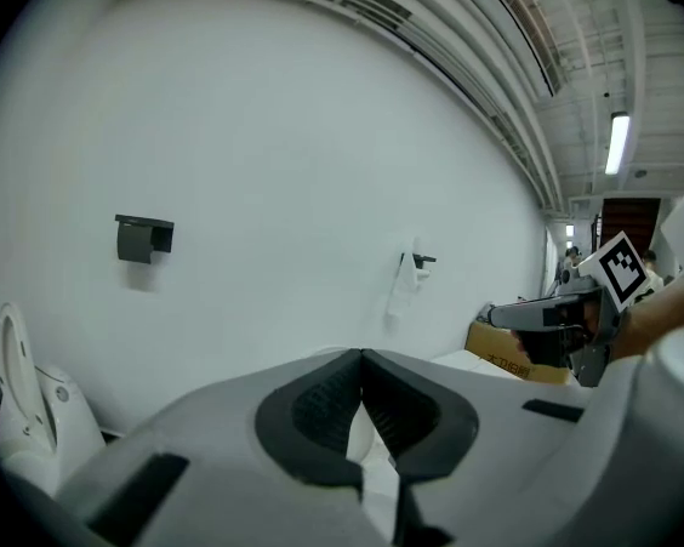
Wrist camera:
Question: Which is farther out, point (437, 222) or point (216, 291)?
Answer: point (437, 222)

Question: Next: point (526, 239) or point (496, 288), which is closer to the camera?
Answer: point (496, 288)

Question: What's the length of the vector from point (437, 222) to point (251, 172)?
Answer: around 97.4 centimetres

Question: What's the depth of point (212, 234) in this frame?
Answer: around 55.4 centimetres

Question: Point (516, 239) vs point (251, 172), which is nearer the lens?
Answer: point (251, 172)

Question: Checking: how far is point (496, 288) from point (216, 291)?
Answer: around 213.4 centimetres

